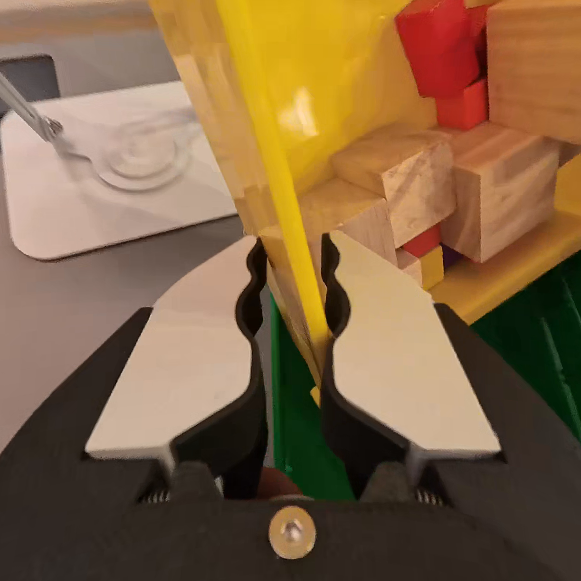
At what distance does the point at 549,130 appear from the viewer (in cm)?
16.0

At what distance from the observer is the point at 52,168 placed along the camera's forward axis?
0.333 metres

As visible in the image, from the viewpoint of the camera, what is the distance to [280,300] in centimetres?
14.5

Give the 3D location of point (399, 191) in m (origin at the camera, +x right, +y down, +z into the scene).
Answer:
(0.047, -0.044, 0.162)

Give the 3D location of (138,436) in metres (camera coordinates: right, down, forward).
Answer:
(-0.025, 0.024, 0.066)

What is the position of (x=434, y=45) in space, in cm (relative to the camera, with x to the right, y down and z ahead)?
(6.6, -11.4, 16.8)

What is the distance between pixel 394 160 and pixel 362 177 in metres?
0.015

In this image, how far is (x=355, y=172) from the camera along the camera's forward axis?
171 millimetres

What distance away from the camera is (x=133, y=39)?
403mm

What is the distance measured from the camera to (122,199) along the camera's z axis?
0.330 meters

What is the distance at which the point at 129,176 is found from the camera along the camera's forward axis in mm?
333

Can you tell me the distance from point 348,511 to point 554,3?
0.184 m

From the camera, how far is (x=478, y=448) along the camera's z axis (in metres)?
0.064

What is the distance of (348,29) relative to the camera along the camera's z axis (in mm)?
166
